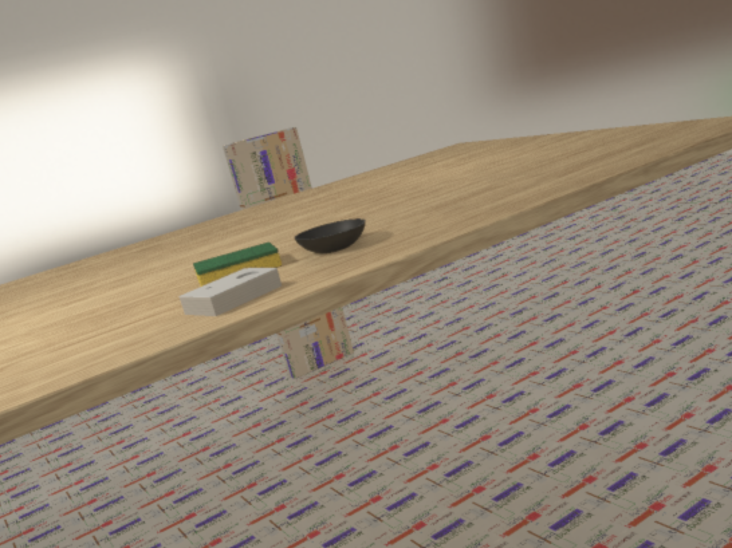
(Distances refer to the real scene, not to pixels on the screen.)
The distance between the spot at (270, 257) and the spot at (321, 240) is 3.0 inches.
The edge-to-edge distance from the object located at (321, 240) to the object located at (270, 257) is 1.1 inches.
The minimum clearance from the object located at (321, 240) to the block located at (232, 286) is 4.1 inches.
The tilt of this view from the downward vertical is 76 degrees.
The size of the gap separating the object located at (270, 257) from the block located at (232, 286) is 2.4 inches.
